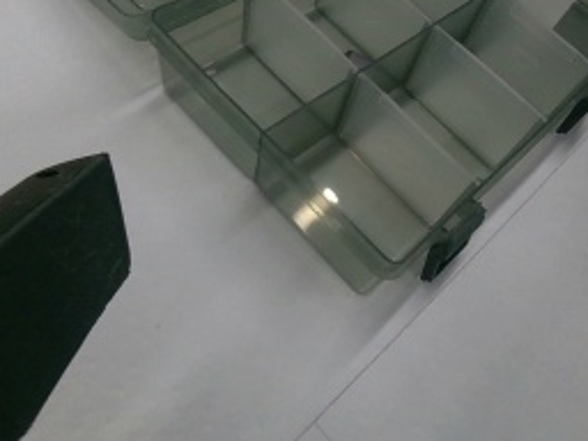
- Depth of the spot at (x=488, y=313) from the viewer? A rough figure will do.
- The camera depth at the spot at (x=488, y=313) is 0.20 meters.
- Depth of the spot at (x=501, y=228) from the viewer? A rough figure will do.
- In this image, the depth of the spot at (x=501, y=228) is roughly 0.22 meters.
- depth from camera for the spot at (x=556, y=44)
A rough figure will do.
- The spot at (x=556, y=44) sits 0.22 meters from the camera.
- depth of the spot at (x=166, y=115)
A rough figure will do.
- The distance from the camera to the spot at (x=166, y=115) is 0.22 meters.
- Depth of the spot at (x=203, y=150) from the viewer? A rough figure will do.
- From where the picture was taken, the spot at (x=203, y=150) is about 0.21 meters away.
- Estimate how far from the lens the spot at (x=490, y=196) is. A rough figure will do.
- The camera is separated from the spot at (x=490, y=196) by 0.22 meters.
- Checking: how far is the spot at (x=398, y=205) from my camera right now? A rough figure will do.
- The camera is separated from the spot at (x=398, y=205) by 0.21 meters.
